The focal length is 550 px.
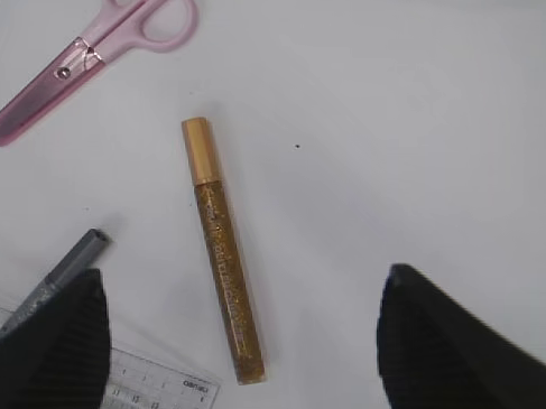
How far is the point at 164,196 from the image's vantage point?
27.3 centimetres

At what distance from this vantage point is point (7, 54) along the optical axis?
269mm

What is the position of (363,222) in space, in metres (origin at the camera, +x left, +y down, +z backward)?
(-0.044, 0.009, -0.273)

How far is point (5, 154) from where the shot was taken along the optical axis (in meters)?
0.271

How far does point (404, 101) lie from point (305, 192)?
6.6cm

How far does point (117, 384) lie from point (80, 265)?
0.203ft

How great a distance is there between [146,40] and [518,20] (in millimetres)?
181

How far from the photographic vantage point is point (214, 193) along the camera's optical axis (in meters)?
0.261

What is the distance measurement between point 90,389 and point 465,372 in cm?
6.8

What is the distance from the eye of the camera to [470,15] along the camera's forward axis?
10.59 inches

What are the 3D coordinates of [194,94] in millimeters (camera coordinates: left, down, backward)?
(39, -55, -270)

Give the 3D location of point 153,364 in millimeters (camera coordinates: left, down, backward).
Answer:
(59, 78, -274)

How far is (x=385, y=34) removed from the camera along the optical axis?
26.9 cm

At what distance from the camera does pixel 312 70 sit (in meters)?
0.270

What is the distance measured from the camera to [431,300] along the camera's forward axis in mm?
102

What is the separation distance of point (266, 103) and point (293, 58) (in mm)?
26

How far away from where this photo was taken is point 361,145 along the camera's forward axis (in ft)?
0.891

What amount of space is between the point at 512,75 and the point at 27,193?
0.806ft
